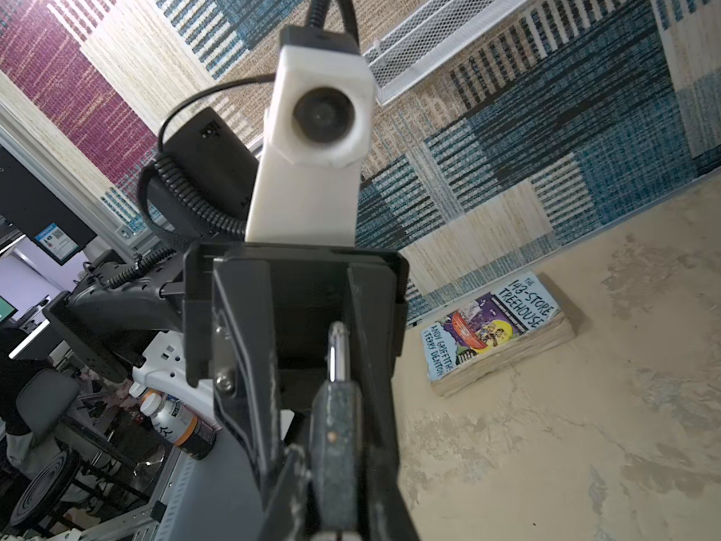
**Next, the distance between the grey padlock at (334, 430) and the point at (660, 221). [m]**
I get 0.635 m.

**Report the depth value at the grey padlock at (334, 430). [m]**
About 0.090 m.

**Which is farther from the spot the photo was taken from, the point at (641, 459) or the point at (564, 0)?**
The point at (564, 0) is the more distant one.

